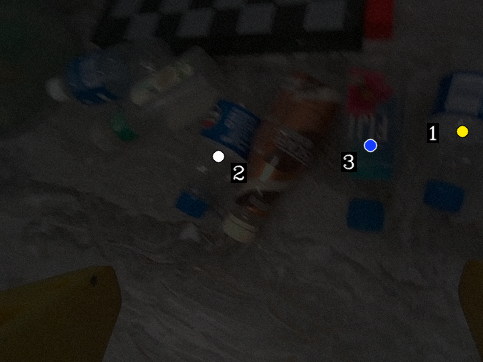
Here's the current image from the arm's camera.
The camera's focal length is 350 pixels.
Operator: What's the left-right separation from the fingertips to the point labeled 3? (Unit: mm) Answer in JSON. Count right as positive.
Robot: {"right_mm": 69}
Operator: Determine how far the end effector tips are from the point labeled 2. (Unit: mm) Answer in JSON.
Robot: {"estimate_mm": 243}
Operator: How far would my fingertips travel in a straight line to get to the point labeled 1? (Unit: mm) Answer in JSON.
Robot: {"estimate_mm": 230}
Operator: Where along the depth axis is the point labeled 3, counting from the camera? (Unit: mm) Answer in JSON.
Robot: {"estimate_mm": 286}
